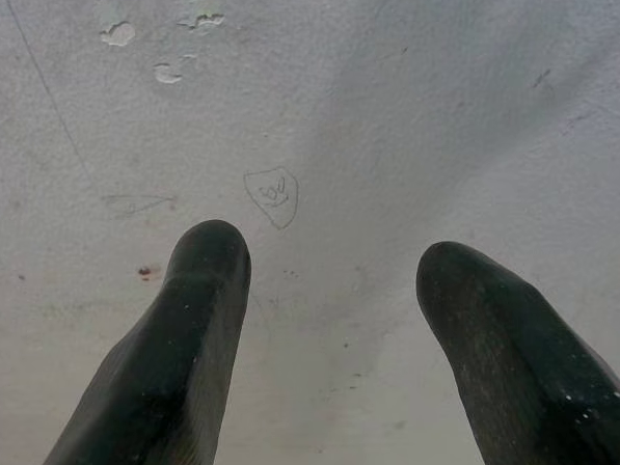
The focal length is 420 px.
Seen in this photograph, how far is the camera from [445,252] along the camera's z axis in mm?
100

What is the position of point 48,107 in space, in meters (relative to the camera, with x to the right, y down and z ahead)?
(-0.136, -0.065, 0.219)

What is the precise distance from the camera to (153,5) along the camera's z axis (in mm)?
190

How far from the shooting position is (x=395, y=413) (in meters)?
0.382

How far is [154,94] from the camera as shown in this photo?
214 millimetres

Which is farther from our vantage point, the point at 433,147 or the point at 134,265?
the point at 134,265

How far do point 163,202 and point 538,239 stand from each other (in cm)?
23.3

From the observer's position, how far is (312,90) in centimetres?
21.1

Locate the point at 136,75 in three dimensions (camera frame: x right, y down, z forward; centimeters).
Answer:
(-8.6, -7.8, 20.9)

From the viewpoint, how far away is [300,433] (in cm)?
40.8

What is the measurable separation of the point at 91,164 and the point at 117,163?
1.5cm

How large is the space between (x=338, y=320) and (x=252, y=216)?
4.26 inches

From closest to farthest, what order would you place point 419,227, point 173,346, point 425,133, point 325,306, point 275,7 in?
point 173,346 < point 275,7 < point 425,133 < point 419,227 < point 325,306

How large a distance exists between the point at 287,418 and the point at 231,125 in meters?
0.289

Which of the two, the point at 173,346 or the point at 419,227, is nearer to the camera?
the point at 173,346

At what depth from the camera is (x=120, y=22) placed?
0.194 meters

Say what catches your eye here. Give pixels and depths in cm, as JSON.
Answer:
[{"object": "bare wall", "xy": [319, 144], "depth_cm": 22.9}]

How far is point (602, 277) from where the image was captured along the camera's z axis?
27.9 cm
